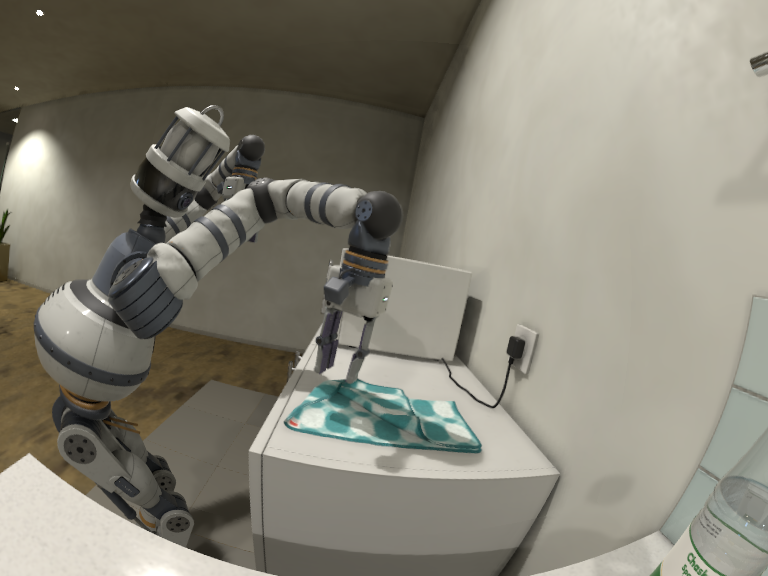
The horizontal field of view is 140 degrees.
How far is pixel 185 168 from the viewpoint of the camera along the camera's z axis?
0.49m

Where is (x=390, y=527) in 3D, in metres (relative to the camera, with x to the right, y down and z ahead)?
(0.009, 0.344, 0.362)

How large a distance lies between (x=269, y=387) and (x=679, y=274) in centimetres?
245.6

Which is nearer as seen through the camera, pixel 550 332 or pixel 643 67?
pixel 643 67

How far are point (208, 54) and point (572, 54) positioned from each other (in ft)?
9.73

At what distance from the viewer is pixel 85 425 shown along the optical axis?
1.250ft

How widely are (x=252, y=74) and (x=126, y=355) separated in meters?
3.08

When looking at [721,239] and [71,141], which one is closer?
[721,239]

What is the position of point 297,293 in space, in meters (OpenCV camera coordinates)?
(-0.864, 0.055, 3.070)

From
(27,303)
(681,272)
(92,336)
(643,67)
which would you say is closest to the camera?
(681,272)

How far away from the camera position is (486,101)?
3.413 ft

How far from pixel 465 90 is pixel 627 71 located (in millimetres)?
1285

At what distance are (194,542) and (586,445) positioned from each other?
4.226 feet

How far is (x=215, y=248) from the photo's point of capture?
0.45 metres

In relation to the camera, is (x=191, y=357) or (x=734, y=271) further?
(x=191, y=357)

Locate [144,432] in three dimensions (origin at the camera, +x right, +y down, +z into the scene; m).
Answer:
(-1.299, 0.784, 1.236)

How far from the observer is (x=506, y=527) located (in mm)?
378

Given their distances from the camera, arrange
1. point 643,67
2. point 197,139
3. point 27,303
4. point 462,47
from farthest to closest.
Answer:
point 27,303 > point 462,47 > point 197,139 > point 643,67

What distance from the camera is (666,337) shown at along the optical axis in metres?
0.26

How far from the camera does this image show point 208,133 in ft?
1.53

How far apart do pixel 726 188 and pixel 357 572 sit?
0.73 meters

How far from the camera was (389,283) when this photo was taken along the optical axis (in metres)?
0.44

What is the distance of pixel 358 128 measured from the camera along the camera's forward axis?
294.9cm
